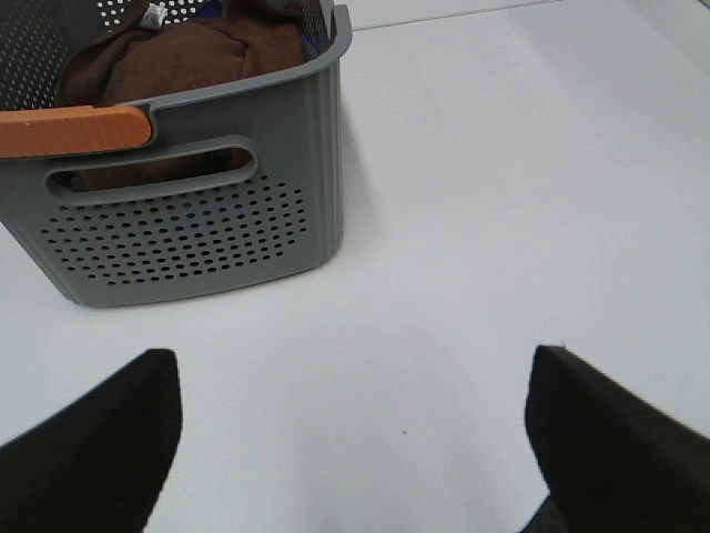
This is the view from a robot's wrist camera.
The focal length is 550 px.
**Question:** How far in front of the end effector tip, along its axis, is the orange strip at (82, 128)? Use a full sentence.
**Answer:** In the pointing direction, the distance still to close between the jaws and the orange strip at (82, 128) is 18.3 centimeters.

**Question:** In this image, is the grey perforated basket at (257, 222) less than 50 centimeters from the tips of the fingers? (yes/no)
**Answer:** yes

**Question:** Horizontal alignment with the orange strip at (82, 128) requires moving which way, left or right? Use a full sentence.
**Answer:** To center on the orange strip at (82, 128), the arm must translate left.

